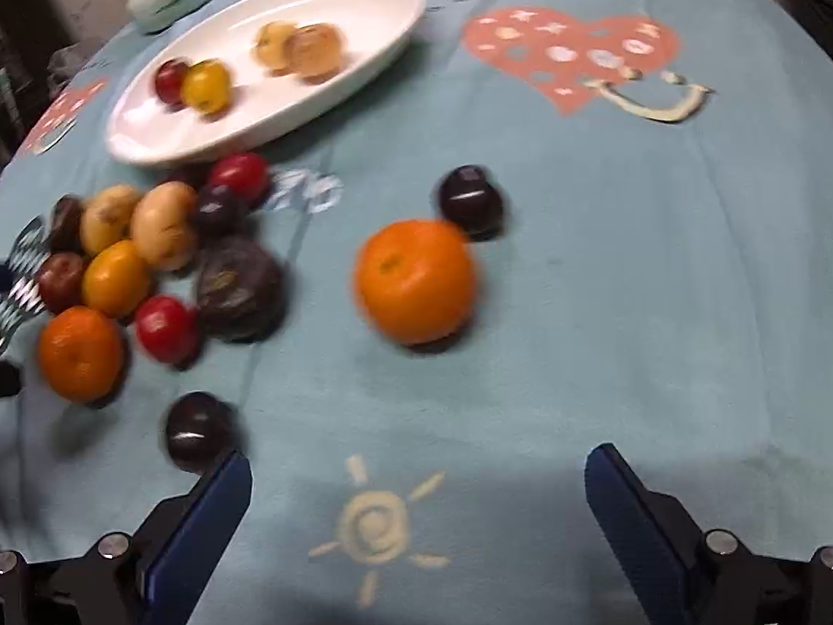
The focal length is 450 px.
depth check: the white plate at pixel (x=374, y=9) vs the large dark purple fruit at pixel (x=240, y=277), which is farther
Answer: The white plate.
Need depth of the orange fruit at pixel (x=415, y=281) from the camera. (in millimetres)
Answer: Estimated at 141 millimetres.
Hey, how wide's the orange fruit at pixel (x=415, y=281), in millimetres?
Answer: About 41 millimetres across.
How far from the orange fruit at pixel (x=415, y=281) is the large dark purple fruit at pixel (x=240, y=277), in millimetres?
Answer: approx 80 millimetres
